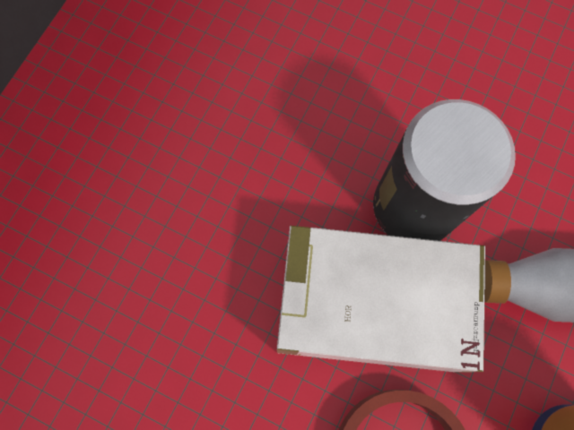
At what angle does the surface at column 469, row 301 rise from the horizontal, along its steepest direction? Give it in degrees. 0°
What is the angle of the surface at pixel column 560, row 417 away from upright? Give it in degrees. 0°
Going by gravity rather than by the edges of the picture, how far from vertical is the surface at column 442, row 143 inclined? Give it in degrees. 90°
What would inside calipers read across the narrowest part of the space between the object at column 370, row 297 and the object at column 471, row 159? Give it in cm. 0.7 centimeters
